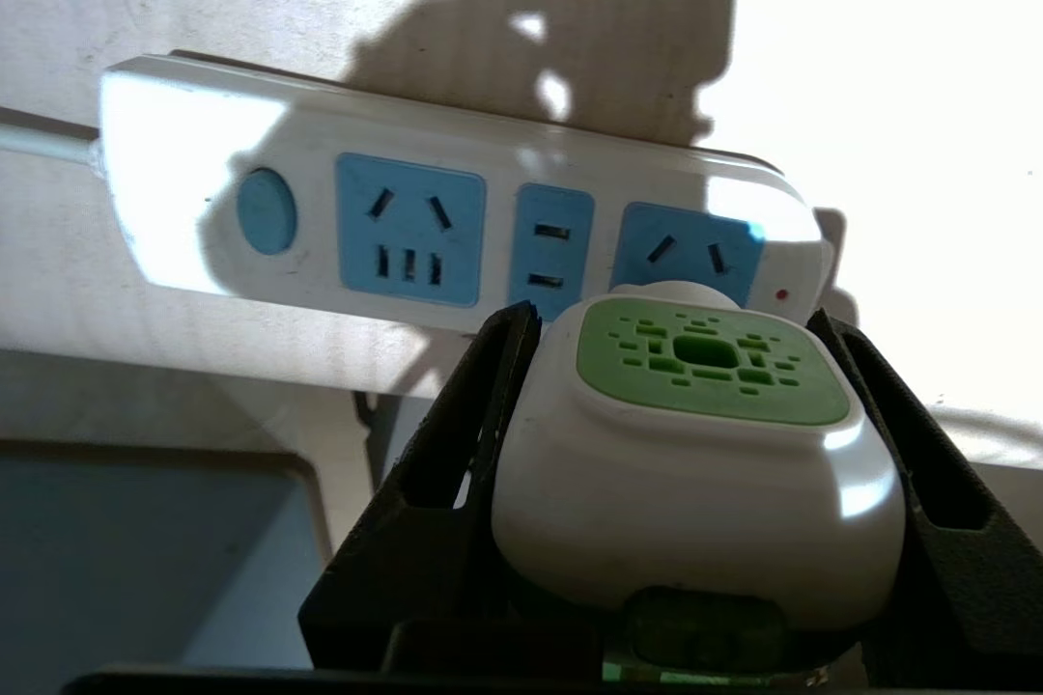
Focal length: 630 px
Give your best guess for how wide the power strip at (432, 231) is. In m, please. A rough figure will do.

0.05 m

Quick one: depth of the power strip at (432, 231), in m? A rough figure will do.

0.13 m

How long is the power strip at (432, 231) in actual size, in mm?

155 mm

